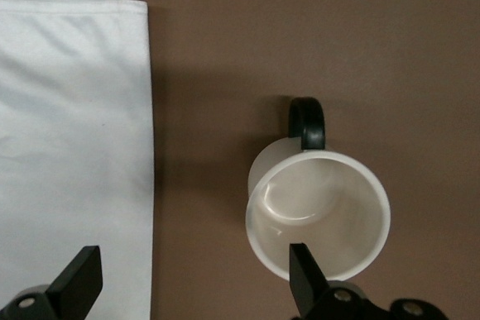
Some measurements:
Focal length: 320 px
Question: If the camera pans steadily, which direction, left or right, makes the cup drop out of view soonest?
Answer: left

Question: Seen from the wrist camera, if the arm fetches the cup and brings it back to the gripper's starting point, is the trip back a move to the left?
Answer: yes

